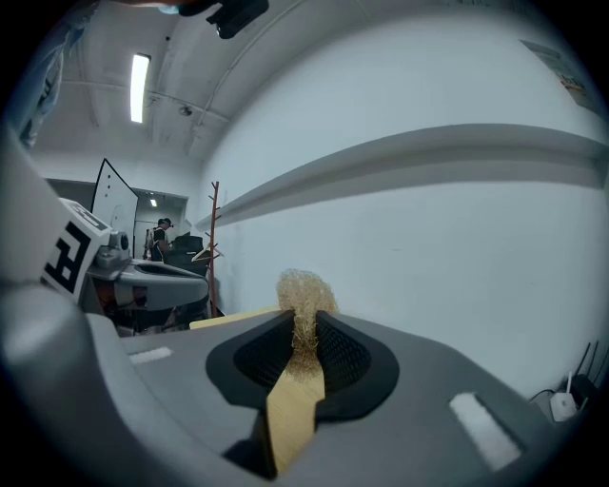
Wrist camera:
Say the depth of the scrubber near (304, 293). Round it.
Depth: 5 in.
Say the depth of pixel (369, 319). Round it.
Depth: 21 in.
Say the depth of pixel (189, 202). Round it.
Depth: 107 in.
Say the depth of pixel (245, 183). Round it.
Depth: 43 in.
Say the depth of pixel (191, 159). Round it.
Depth: 104 in.
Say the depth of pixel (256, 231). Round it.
Depth: 46 in.
